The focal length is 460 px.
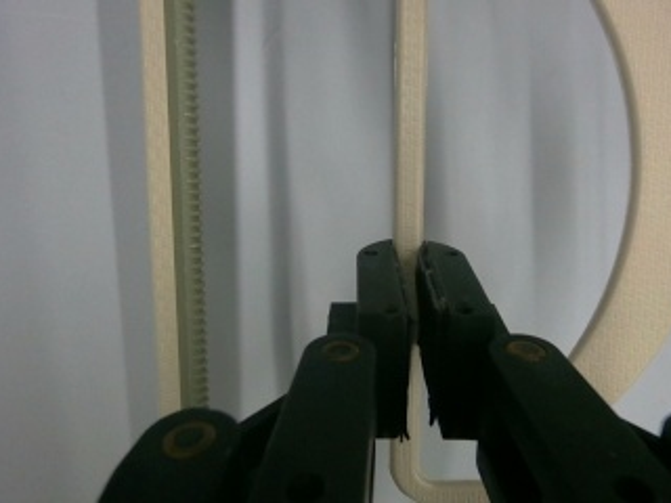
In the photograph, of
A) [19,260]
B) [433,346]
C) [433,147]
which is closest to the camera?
[433,346]

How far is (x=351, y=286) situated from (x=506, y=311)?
0.059 metres

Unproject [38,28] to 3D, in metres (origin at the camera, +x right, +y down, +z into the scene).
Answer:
(-0.078, -0.059, 0.125)

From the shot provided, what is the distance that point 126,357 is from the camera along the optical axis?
0.134 metres

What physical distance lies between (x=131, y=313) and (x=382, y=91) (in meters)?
0.102

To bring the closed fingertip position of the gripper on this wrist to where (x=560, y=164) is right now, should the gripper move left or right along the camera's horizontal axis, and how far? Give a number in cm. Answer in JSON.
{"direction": "right", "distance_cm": 6.7}

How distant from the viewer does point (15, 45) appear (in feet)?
0.407

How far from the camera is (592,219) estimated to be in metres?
0.168

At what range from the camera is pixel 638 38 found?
7.5cm

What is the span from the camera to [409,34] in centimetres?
8.3

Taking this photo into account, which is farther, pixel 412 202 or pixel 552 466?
pixel 412 202

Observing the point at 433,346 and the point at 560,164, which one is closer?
the point at 433,346

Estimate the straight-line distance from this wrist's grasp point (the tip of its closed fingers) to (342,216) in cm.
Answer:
4.1

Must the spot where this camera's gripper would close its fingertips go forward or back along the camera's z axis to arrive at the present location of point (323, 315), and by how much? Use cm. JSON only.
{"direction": "forward", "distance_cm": 3.4}

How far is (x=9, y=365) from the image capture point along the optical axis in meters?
0.128

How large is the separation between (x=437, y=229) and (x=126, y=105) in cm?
10.1

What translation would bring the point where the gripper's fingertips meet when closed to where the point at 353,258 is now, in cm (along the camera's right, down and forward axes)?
(-1.1, -0.4, 3.6)

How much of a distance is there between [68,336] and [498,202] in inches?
5.51

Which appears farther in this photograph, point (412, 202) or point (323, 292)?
point (323, 292)

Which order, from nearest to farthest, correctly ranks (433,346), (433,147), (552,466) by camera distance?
(552,466) → (433,346) → (433,147)

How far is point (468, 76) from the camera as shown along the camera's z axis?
0.153m

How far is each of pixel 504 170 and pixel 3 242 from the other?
0.502ft

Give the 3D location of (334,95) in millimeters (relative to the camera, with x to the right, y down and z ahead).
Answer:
(0, -49, 143)

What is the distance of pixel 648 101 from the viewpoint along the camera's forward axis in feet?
0.250

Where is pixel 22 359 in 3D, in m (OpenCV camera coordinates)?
(-0.084, 0.029, 0.128)

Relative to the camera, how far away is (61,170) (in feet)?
0.419

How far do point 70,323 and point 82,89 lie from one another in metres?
0.064
